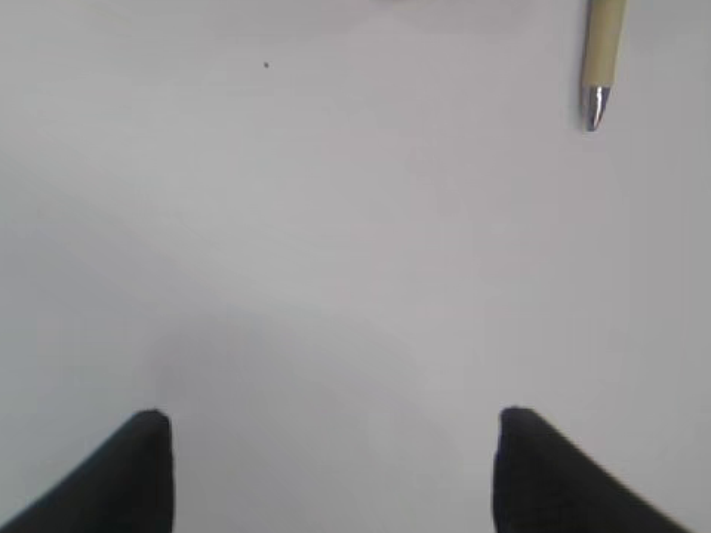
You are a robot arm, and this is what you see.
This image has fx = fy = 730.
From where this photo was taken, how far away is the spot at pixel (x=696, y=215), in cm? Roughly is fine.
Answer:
That's 31 cm.
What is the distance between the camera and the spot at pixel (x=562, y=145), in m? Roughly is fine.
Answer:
The spot at pixel (x=562, y=145) sits about 0.29 m away.
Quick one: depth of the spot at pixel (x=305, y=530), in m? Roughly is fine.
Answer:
0.27 m, roughly.
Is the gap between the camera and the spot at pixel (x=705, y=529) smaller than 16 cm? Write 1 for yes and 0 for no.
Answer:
0
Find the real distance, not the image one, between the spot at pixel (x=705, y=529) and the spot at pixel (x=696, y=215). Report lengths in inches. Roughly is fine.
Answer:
My estimate is 5 in.
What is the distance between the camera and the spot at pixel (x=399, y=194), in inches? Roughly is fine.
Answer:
About 11 in from the camera.
